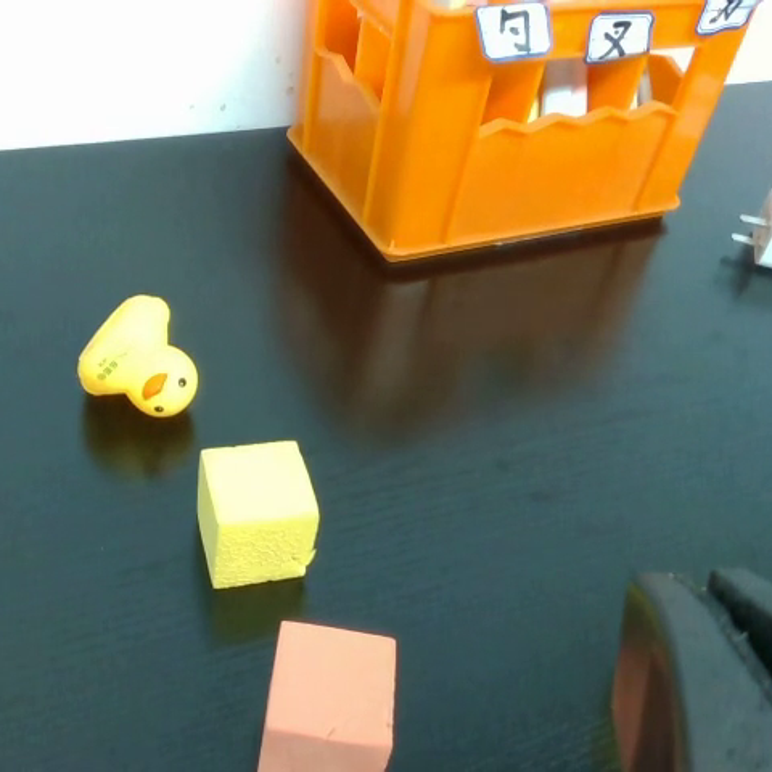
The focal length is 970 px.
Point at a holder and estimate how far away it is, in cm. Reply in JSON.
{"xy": [518, 161], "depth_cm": 49.5}
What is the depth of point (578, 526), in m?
0.390
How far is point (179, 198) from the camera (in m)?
0.533
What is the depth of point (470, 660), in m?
0.337
